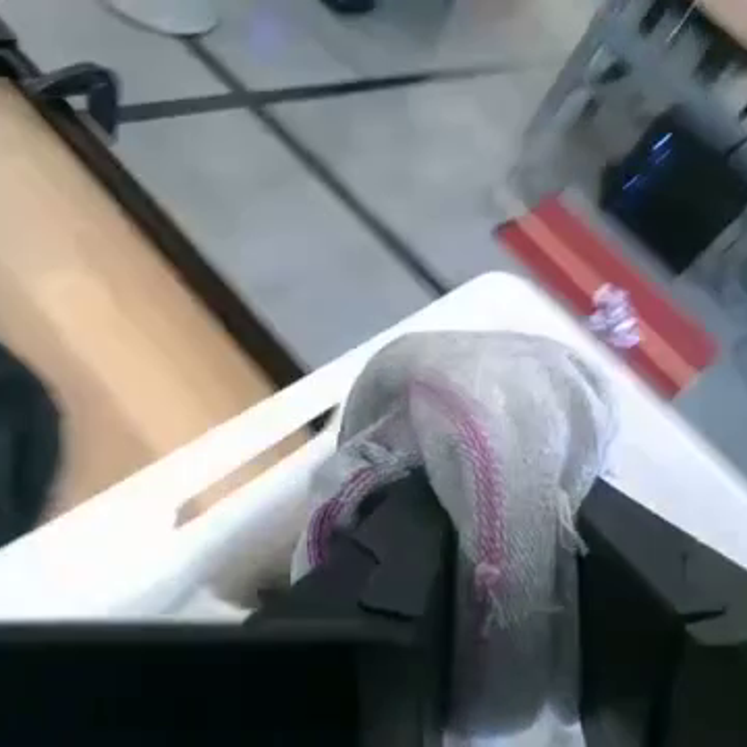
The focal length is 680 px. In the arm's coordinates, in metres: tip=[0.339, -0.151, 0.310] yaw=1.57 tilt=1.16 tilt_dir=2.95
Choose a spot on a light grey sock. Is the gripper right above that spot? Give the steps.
Light grey sock: at (474, 449)
Where the gripper would land: (505, 488)
Gap right in the picture ≈ -0.016 m
Gap up in the picture ≈ -0.012 m (measured in the arm's xy plane; from this camera angle, the point appears above the landing spot)
Picture right, in the arm's axes = (cos(yaw), sin(yaw)) = (cos(1.57), sin(1.57)) = (0.001, 1.000)
Picture up, in the arm's axes = (-sin(yaw), cos(yaw)) = (-1.000, 0.001)
Move = gap right × picture right + gap up × picture up = -0.016 × (0.001, 1.000) + (-0.012) × (-1.000, 0.001) = (0.012, -0.016) m
Goal = tip + move = (0.339, -0.151) + (0.012, -0.016) = (0.351, -0.167) m
Distance to move = √(0.012² + (-0.016)²) = 0.02000 m
Lined up (within 0.02 m)? 0.02000 ≥ 0.02, so no
